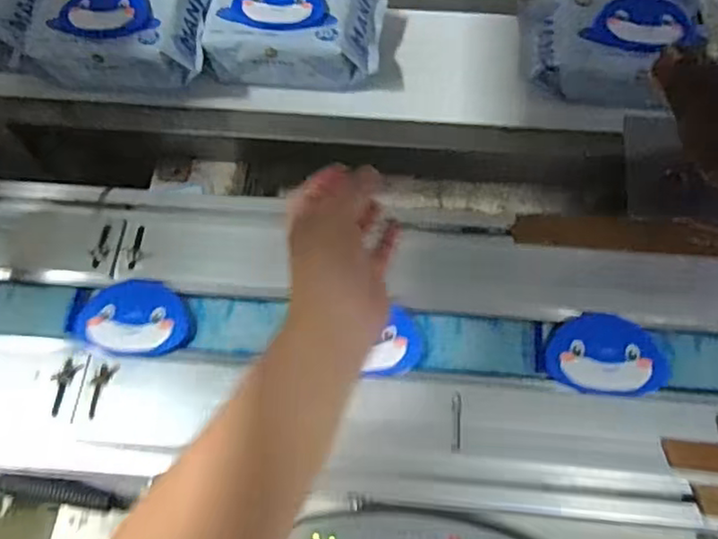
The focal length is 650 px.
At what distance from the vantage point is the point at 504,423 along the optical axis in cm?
50.8

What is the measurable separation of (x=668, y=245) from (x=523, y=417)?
0.212 m

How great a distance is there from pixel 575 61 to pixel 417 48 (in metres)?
0.172

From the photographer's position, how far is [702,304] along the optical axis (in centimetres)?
54.1

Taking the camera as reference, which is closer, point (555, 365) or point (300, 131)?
point (555, 365)

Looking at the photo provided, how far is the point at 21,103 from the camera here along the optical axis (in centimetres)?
64.9

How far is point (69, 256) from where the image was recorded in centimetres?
61.0

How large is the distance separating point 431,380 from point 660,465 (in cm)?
18.4

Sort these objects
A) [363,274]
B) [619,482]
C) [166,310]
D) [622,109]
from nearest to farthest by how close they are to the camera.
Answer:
1. [363,274]
2. [619,482]
3. [166,310]
4. [622,109]

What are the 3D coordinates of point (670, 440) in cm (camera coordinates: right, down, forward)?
(24.1, 13.2, 50.0)

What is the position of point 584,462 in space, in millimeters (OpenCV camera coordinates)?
(175, 150, 501)

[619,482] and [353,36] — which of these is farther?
[353,36]

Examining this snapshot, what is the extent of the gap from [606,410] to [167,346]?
361 millimetres

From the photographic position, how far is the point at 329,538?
18.46 inches

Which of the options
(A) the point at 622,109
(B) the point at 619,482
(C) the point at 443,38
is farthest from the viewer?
(C) the point at 443,38

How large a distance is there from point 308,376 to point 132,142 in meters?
0.458

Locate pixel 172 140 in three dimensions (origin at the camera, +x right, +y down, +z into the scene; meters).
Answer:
(-0.210, -0.145, 0.725)

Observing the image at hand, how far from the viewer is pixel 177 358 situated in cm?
54.7

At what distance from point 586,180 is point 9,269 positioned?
60.9cm

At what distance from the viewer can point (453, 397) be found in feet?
1.697

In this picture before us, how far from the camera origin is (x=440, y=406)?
0.514m

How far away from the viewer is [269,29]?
64.4 centimetres
